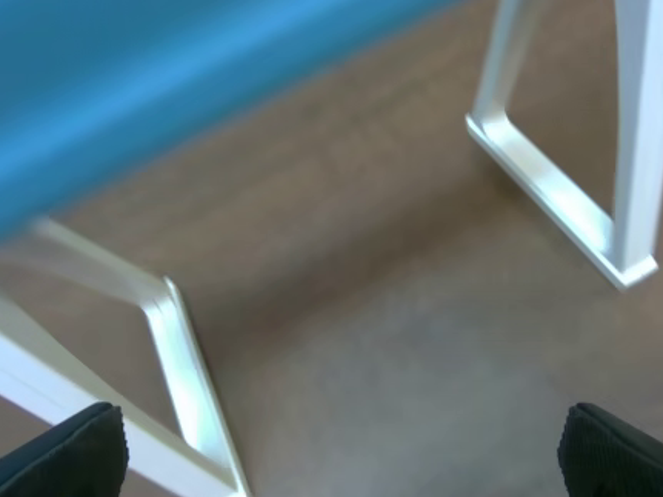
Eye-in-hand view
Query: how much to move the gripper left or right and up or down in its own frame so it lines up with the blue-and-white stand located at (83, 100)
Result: 3.0 inches left; 1.9 inches up
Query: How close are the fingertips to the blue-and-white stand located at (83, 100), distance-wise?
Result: about 4.7 inches
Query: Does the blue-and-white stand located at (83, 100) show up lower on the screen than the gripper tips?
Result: no
